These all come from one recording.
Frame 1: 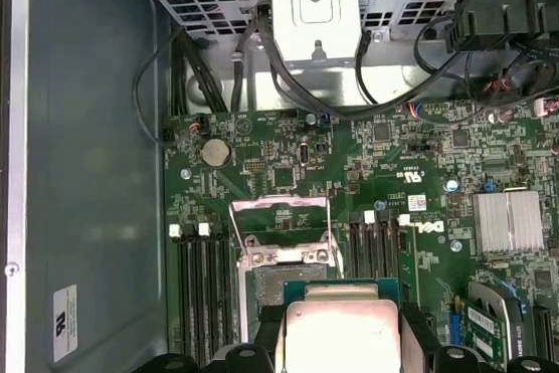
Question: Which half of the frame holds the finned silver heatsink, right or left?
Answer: Right.

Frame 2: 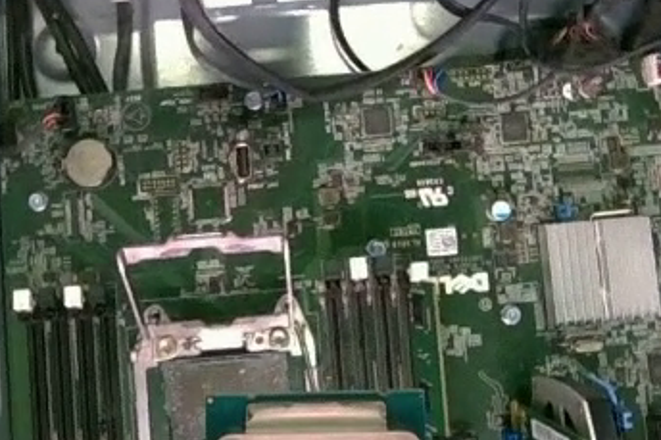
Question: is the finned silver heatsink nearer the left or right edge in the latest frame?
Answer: Right.

